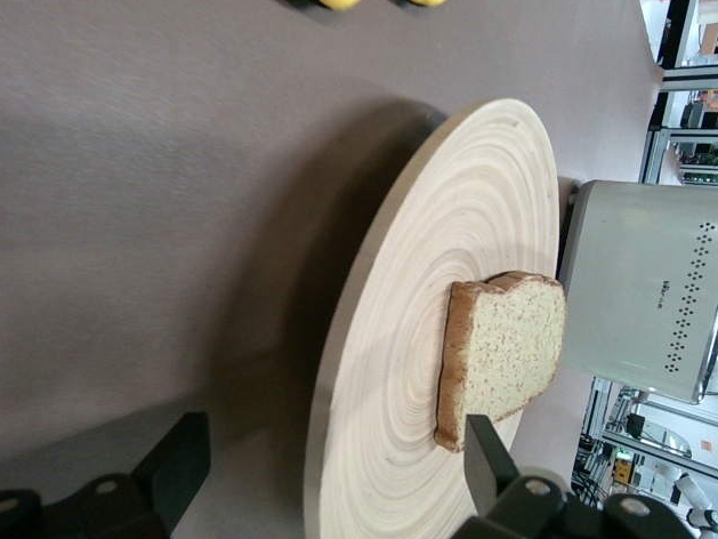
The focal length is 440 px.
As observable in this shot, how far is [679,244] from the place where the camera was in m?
0.468

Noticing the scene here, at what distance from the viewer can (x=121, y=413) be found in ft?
0.446

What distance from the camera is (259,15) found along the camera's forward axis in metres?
0.148

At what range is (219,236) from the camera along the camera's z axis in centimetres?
15.2

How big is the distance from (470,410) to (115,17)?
0.285m

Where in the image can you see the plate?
(420, 274)

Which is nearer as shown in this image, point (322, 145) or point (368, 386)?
point (322, 145)

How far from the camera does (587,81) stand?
51.0 centimetres

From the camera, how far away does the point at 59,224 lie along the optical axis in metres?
0.114

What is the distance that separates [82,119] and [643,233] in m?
0.539

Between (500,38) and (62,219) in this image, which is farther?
(500,38)

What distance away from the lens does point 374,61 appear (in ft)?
0.657

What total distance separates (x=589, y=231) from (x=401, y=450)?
1.272 feet

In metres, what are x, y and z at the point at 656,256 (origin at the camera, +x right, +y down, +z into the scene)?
(0.329, -0.014, 0.481)

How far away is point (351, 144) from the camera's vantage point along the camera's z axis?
19.7 cm

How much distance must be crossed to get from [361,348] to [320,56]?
0.388 feet

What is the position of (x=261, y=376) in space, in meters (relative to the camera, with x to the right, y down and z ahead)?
(-0.040, 0.044, 0.181)

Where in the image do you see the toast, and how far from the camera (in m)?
(505, 354), 0.318 m

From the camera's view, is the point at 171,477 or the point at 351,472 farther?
the point at 351,472
